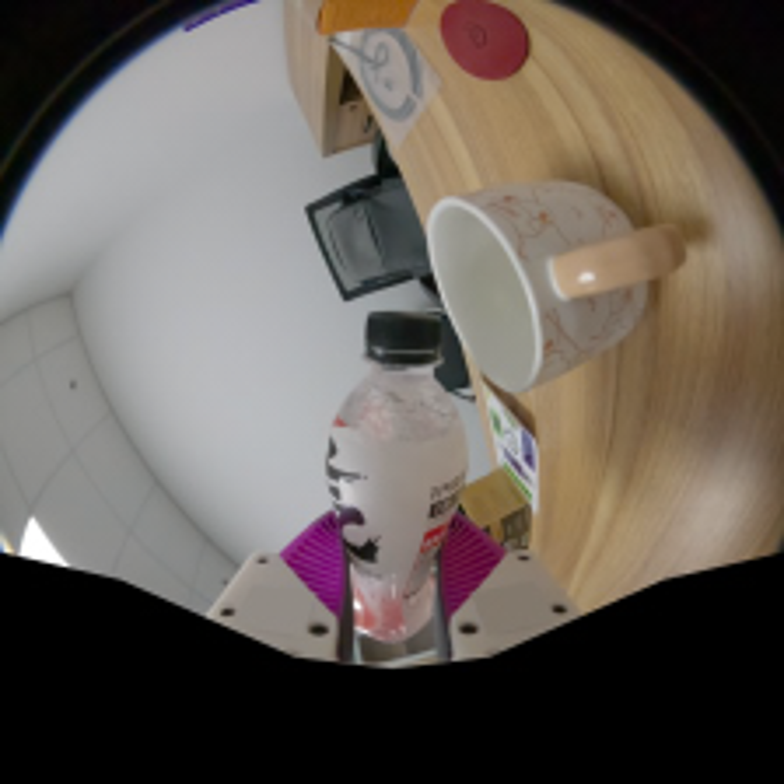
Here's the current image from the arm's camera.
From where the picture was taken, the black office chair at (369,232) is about 34 inches away.
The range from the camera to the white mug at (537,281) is 3 inches.
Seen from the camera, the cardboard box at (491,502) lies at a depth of 18 inches.
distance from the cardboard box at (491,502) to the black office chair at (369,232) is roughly 33 inches
